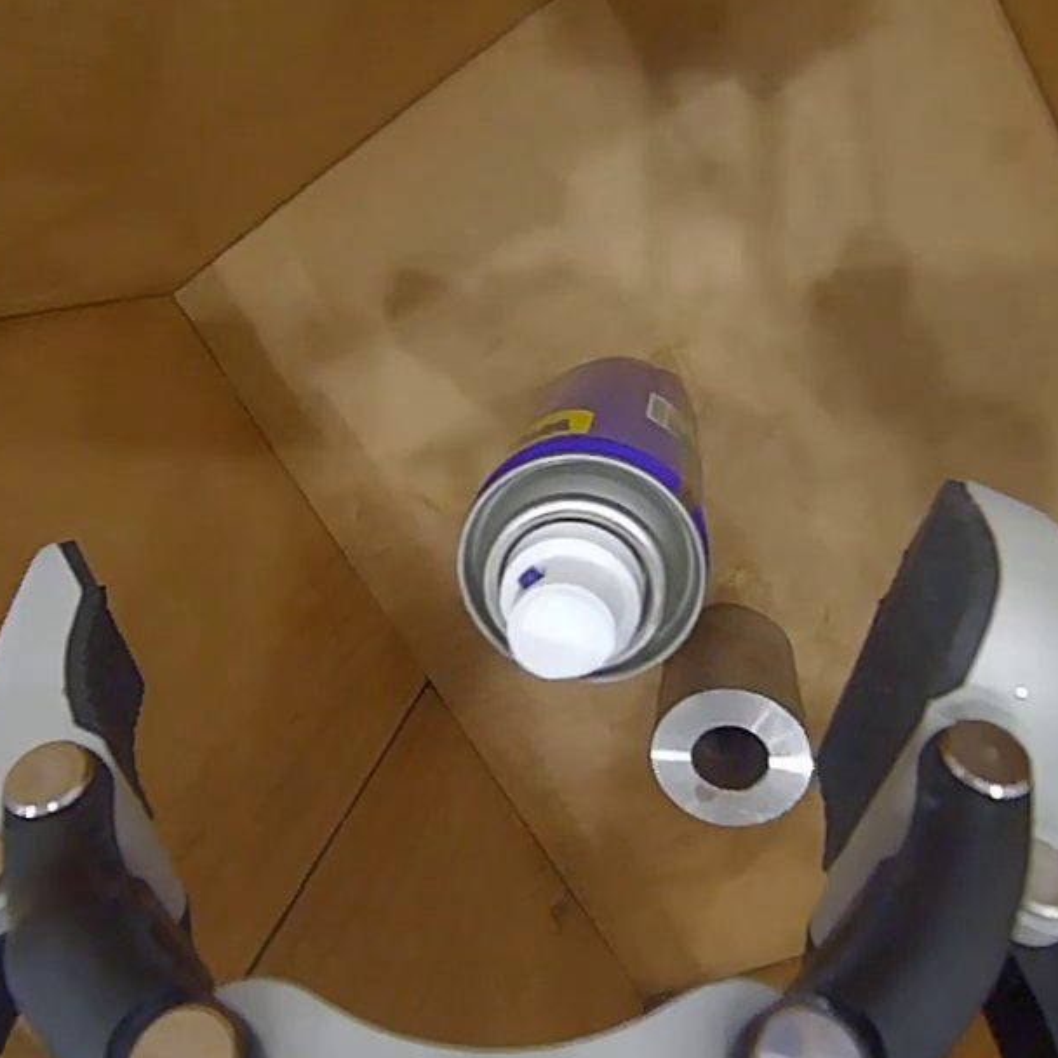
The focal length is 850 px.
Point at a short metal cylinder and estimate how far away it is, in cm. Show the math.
Pixel: (728, 749)
Opposite edges: (655, 729), (799, 702)
Span in the image = sqrt((799 - 655)^2 + (729 - 702)^2) = 147 px
Real span ≈ 3.5 cm
Distance from the camera = focal length * real span / span in the image = 850 * 3.5 / 147 = 20.2 cm
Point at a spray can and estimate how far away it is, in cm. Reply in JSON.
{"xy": [582, 564], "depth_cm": 13.4}
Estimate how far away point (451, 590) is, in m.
0.262
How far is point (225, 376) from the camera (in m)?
0.253
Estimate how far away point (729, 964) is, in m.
0.284
